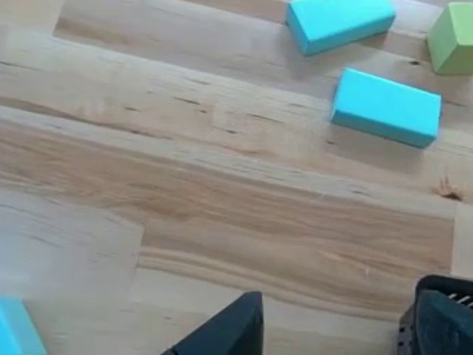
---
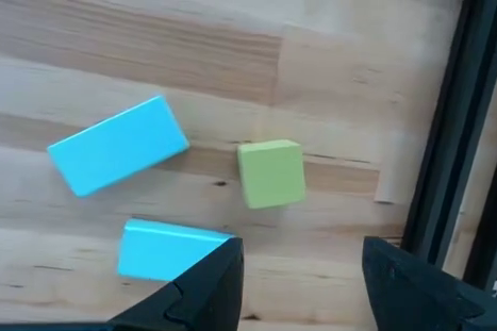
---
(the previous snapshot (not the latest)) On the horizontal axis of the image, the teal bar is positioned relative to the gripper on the right.
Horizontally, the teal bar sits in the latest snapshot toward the left.
